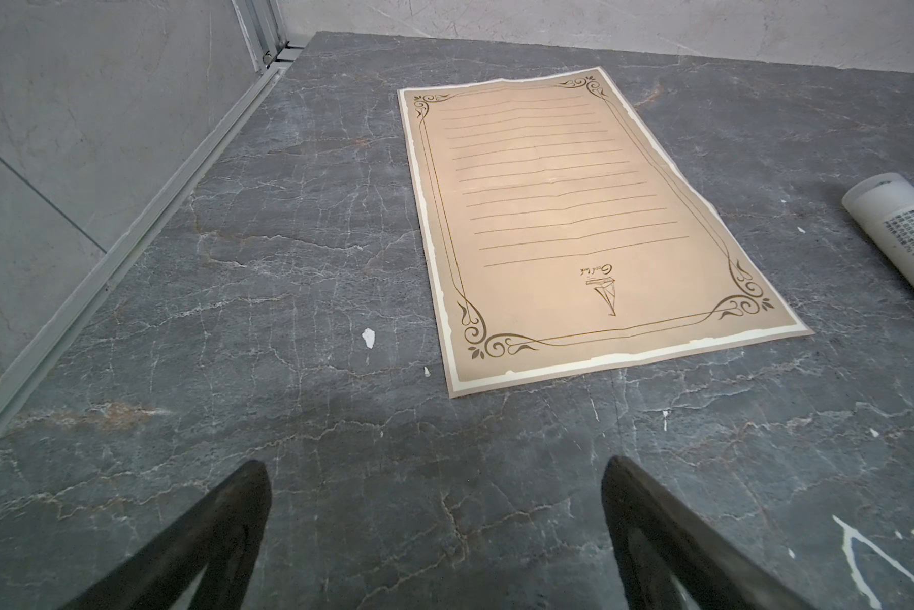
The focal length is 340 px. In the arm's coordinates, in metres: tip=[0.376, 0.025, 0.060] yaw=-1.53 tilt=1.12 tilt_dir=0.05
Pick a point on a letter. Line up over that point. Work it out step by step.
Letter: pixel (572, 221)
Spot straight below the gripper: (436, 510)
Offset right in the picture ≈ 0.089 m
Offset up in the picture ≈ 0.145 m
Picture right, in the arm's axes = (cos(yaw), sin(yaw)) = (cos(-1.53), sin(-1.53)) = (0.041, -0.999)
Picture up, in the arm's axes = (-sin(yaw), cos(yaw)) = (0.999, 0.041)
Move = offset right * picture right + offset up * picture up = 0.089 * (0.041, -0.999) + 0.145 * (0.999, 0.041) = (0.149, -0.083) m
New position = tip + move = (0.376, 0.025) + (0.149, -0.083) = (0.525, -0.058) m
Distance to move = sqrt(0.149^2 + (-0.083)^2) = 0.171 m
Lined up before the move (within 0.02 m)? 0.171 >= 0.02, so no
